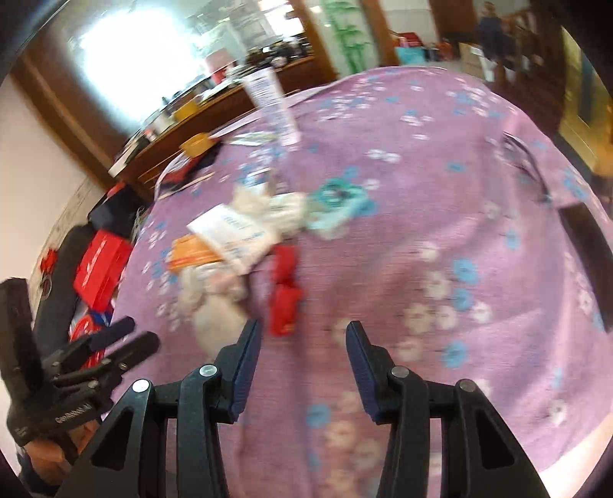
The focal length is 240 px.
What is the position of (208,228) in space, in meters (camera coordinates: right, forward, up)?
(-0.109, 0.255, 0.043)

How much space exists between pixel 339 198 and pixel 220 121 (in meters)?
0.79

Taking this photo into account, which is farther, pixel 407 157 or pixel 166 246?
pixel 166 246

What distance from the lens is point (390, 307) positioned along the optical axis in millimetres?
201

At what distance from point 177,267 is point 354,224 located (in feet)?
0.71

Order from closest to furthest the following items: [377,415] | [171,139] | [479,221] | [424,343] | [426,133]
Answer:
1. [377,415]
2. [424,343]
3. [479,221]
4. [426,133]
5. [171,139]

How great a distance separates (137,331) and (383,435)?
396 mm

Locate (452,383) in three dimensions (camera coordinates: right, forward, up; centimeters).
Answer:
(12.2, 14.5, -9.6)

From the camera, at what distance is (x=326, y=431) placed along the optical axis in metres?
0.16

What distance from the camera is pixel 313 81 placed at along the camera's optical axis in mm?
661

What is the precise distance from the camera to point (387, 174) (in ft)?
0.93

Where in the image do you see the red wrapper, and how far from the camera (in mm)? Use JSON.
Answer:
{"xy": [284, 295], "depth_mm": 205}

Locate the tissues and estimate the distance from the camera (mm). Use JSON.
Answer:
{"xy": [215, 314], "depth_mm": 204}

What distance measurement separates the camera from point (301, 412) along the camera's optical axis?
0.586 ft

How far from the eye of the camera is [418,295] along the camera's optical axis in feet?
0.64

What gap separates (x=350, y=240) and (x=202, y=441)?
0.24 meters

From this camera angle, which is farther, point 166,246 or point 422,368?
point 166,246

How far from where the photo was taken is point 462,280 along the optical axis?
0.18 metres

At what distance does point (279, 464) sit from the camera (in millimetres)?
156
